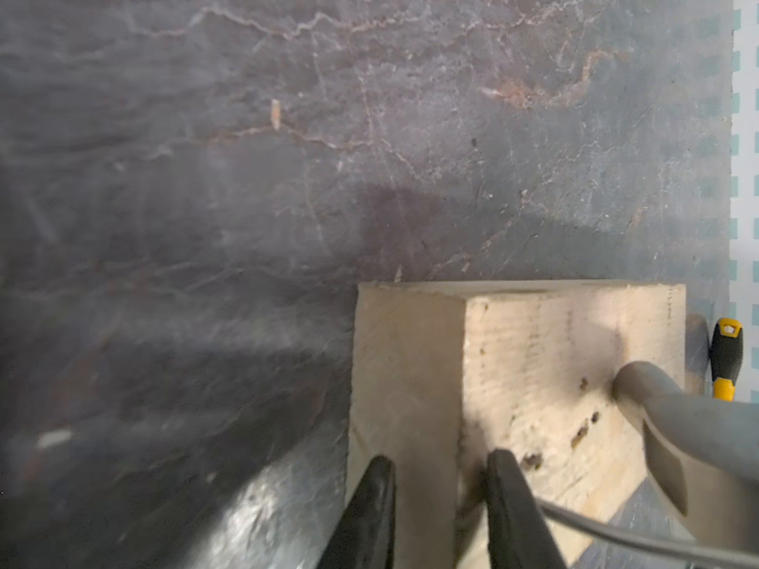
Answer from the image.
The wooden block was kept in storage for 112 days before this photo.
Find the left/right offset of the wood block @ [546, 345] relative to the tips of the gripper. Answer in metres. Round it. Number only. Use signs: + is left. -0.03
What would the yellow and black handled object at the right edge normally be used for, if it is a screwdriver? A screwdriver is normally used for turning screws.
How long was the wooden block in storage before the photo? 112 days
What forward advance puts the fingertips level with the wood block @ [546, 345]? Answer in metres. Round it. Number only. 0.03
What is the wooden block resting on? A dark, veined surface
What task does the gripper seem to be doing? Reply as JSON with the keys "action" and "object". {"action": "gripping or reaching for", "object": "wooden block"}
